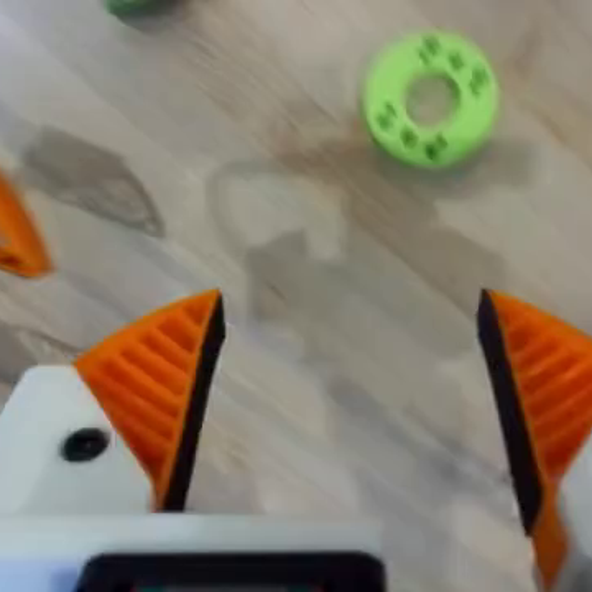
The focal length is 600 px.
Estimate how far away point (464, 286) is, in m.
0.440
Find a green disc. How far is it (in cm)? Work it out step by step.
Position in the image: (433, 51)
Opposite edges: (370, 130), (490, 70)
Apparent span = sqrt((490 - 370)^2 + (130 - 70)^2) = 134 px
Real span: about 8.8 cm
Distance = focal length * real span / apparent span = 600 * 8.8 / 134 = 39.4 cm
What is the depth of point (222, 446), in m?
0.456
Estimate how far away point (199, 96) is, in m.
0.404
